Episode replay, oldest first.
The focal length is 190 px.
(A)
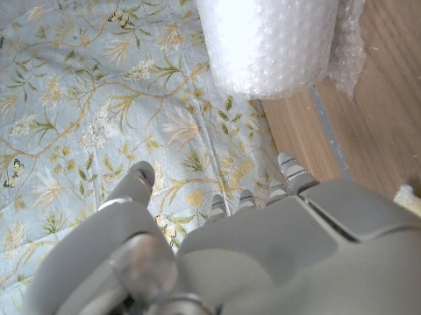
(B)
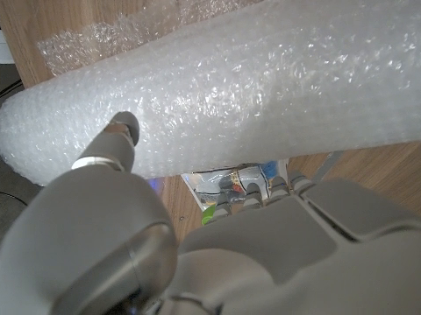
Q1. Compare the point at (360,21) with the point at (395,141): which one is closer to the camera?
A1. point at (360,21)

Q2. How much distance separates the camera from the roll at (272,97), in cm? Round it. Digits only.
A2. 14

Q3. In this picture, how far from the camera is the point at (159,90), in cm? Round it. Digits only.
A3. 15

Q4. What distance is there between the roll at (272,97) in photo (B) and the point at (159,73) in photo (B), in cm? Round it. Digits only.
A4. 9

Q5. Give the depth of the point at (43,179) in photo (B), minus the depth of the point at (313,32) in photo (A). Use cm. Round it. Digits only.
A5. 5

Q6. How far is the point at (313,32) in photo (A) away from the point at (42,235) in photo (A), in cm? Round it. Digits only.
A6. 72

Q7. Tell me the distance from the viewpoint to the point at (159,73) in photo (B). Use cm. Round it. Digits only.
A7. 15

